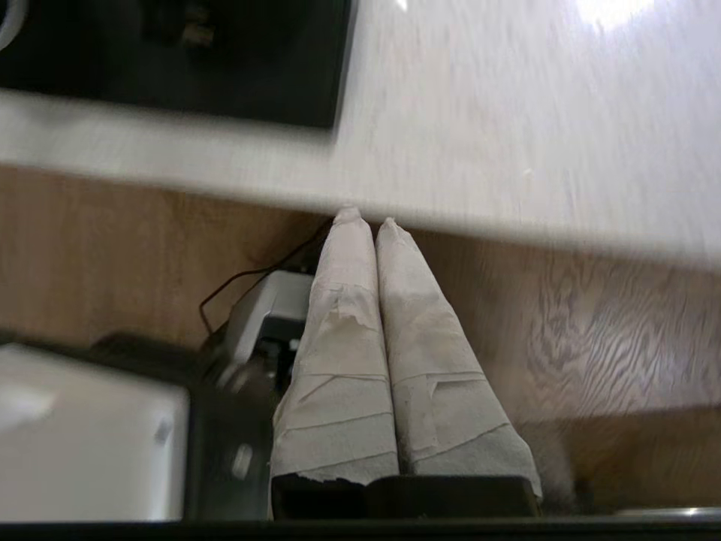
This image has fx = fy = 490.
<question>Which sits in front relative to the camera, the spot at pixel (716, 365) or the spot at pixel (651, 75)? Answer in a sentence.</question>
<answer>Measured from the camera, the closer of the spot at pixel (716, 365) and the spot at pixel (651, 75) is the spot at pixel (651, 75).</answer>
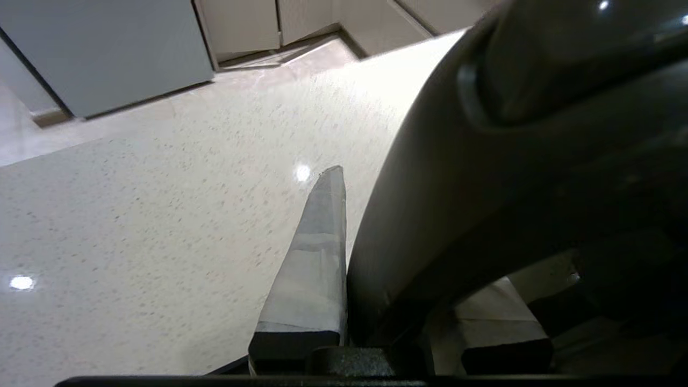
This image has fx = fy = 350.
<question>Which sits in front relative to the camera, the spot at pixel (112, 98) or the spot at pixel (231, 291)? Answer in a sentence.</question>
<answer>Measured from the camera, the closer of the spot at pixel (112, 98) and the spot at pixel (231, 291) is the spot at pixel (231, 291).</answer>
